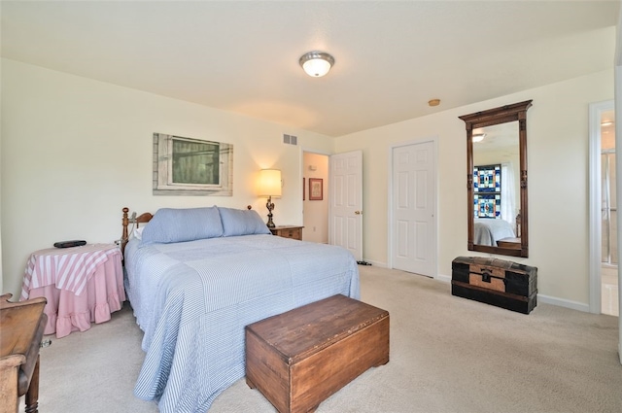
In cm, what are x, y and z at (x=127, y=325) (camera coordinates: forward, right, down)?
(241, -168, 108)

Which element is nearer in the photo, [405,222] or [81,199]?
[81,199]

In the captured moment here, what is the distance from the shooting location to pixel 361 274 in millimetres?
4121

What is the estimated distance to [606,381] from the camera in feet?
5.38

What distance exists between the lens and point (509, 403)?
1.47 m

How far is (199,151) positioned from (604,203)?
5.49m

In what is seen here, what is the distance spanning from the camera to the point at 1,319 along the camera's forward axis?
0.90 metres

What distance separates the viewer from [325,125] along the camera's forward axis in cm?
453

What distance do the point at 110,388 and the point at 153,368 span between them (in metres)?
0.50

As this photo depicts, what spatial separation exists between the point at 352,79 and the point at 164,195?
2629 millimetres

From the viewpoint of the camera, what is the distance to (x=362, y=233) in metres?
4.87

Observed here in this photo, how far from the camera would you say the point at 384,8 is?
1775 millimetres

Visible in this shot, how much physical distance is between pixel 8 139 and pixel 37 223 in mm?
809

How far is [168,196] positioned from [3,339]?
9.05ft

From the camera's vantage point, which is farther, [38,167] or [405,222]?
[405,222]

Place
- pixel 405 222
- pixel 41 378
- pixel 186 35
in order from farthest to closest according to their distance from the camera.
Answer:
pixel 405 222 → pixel 186 35 → pixel 41 378

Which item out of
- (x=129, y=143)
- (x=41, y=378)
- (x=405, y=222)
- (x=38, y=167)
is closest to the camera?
(x=41, y=378)

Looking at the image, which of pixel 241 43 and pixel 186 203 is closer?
pixel 241 43

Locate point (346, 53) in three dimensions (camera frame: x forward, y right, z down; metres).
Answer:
(2.31, 0.31, -1.34)

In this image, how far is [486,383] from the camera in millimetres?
1635

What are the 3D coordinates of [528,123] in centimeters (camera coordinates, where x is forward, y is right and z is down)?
(313, 258, -98)

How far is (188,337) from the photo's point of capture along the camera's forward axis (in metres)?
1.38

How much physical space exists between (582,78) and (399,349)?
3370mm
